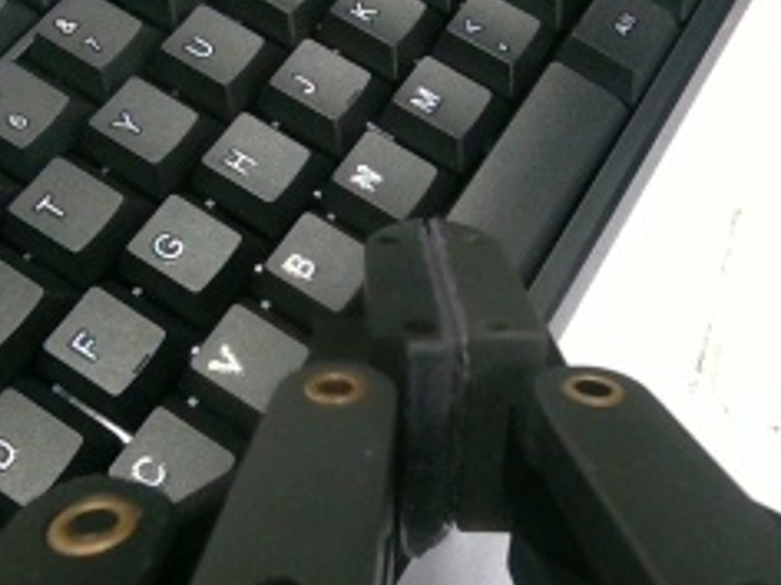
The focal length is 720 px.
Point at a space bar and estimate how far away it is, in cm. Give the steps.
Position in the image: (541, 160)
Edges: (502, 140), (581, 193)
Size in pixels = √((581 − 502)² + (193 − 140)²) = 95 px
Real size ≈ 1.6 cm
Depth = focal length × real size / size in pixels = 720 × 1.6 / 95 = 12.1 cm
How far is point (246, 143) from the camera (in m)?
0.117
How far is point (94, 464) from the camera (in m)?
0.102
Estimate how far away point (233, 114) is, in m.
0.123
